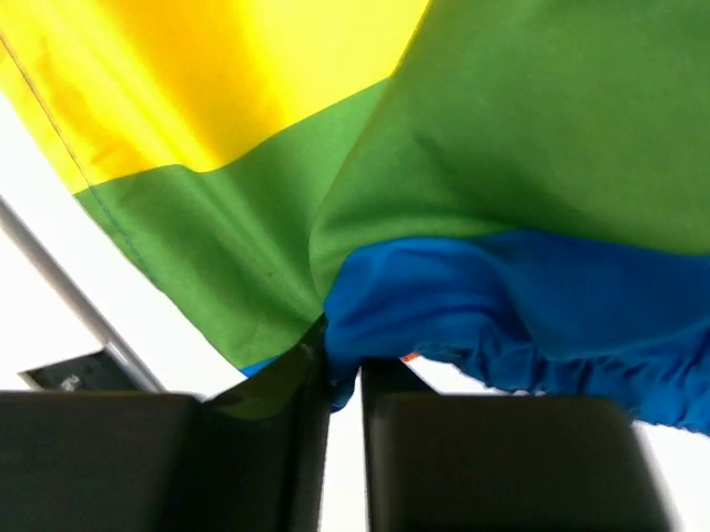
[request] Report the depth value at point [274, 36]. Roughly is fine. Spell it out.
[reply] six inches
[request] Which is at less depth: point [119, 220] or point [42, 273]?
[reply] point [119, 220]
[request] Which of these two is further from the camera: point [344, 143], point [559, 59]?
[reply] point [344, 143]
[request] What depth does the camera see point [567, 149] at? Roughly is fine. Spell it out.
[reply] five inches
